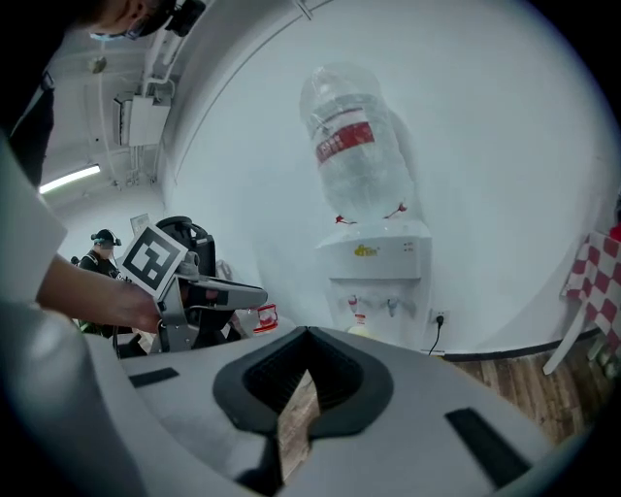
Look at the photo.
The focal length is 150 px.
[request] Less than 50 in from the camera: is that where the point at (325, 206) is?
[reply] yes
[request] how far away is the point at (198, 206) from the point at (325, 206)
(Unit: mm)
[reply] The straight-line distance between the point at (325, 206) and the point at (198, 206) is 1435 mm.
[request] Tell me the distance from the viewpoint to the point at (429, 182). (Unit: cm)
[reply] Relative to the camera, the point at (429, 182) sits at a depth of 39.4 cm.
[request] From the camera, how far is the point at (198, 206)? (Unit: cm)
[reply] The point at (198, 206) lies at roughly 128.2 cm from the camera.
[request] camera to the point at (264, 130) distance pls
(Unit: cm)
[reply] In this image, the depth of the point at (264, 130) is roughly 62.3 cm.
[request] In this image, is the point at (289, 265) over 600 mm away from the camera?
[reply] yes
